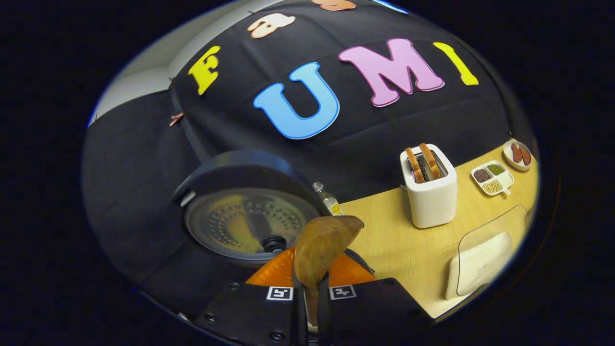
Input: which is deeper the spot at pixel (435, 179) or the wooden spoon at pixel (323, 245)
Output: the spot at pixel (435, 179)
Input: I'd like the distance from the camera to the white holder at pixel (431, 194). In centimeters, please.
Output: approx. 24.3 cm
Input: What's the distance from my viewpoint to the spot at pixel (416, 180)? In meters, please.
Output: approx. 0.292 m
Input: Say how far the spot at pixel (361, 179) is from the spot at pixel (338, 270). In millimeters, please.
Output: approx. 548 mm
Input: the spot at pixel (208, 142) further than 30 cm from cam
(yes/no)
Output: yes
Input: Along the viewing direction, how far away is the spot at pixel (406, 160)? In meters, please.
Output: approx. 0.369 m
